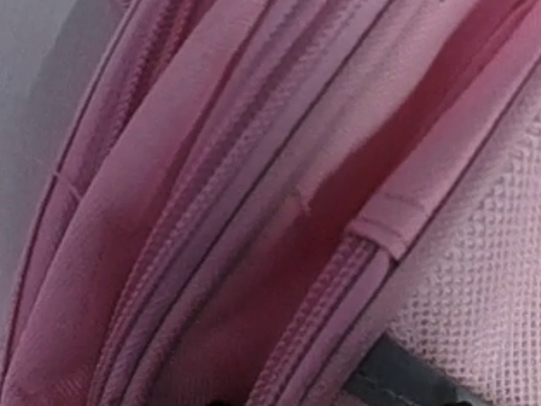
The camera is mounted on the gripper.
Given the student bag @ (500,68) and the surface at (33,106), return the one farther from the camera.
The surface at (33,106) lies farther out.
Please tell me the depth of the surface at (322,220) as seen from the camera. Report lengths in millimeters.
88 millimeters or so.
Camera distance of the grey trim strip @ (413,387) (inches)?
The camera is 3.4 inches from the grey trim strip @ (413,387).
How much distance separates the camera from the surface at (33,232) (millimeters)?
The camera is 128 millimeters from the surface at (33,232).
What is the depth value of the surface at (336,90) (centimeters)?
8.1 centimeters.
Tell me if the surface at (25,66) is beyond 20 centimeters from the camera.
nope
